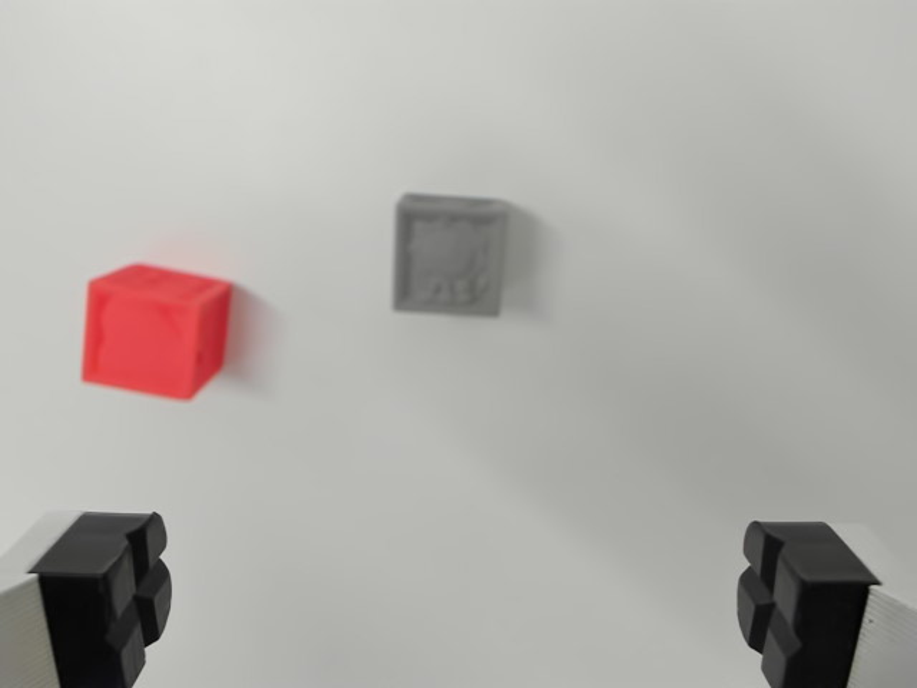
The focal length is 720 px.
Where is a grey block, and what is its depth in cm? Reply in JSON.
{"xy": [450, 237], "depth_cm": 35.3}
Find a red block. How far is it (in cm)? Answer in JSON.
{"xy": [158, 321], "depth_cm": 36.5}
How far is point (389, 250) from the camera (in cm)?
40.6
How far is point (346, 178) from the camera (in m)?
0.395
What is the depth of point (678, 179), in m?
0.397
